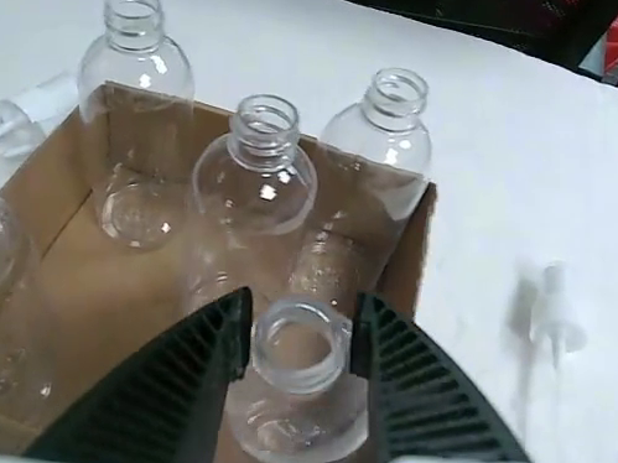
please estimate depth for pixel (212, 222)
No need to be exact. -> About 19cm from the camera.
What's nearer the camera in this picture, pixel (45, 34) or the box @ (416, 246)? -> The box @ (416, 246).
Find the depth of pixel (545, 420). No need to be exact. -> Estimated at 27cm.
